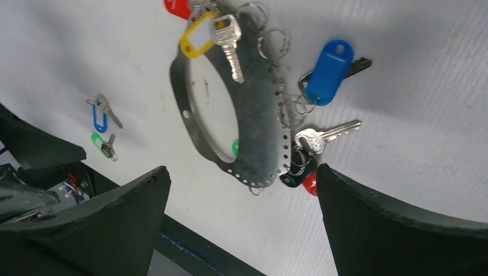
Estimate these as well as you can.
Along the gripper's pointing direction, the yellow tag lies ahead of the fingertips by 12.0 cm.
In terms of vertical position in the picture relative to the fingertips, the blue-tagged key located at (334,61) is further up.
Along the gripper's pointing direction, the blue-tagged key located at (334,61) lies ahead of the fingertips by 6.9 cm.
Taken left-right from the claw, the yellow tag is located 3.9 cm to the left.
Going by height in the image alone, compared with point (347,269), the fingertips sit higher.
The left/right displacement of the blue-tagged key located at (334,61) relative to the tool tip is 6.3 cm to the right.
